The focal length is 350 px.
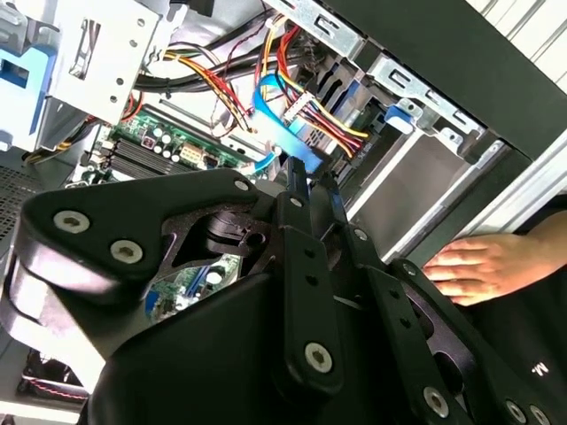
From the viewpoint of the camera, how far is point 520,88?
7.19 inches

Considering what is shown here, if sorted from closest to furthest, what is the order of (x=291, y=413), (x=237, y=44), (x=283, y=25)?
(x=291, y=413) → (x=283, y=25) → (x=237, y=44)

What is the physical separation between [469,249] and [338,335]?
45.5 centimetres

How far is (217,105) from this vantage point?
0.336 meters

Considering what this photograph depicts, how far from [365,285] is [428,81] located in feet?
0.419

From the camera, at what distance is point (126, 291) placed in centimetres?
6.7

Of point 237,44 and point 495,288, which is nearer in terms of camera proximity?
point 237,44

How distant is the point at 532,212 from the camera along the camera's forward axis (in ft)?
1.520

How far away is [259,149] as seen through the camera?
1.199 feet

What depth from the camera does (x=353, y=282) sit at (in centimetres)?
10.4

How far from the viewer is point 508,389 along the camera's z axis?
0.276 feet

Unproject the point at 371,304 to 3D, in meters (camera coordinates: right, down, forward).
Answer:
(0.023, 0.024, 0.091)

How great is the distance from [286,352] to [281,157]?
245 mm

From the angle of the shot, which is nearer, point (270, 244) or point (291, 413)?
point (291, 413)

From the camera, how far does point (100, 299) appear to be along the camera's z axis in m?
0.068

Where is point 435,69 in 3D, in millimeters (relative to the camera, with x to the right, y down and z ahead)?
(76, -70, 173)

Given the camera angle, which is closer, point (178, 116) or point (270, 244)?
point (270, 244)

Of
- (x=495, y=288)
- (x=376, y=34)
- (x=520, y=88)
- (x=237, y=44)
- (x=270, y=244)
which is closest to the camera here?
(x=270, y=244)

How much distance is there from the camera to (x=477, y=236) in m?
0.465

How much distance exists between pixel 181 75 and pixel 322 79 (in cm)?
12.9

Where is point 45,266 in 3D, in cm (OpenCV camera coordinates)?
(-4.5, 1.0, 6.6)

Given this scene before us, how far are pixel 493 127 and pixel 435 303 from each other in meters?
0.134

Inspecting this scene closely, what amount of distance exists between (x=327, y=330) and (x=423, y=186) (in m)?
0.231
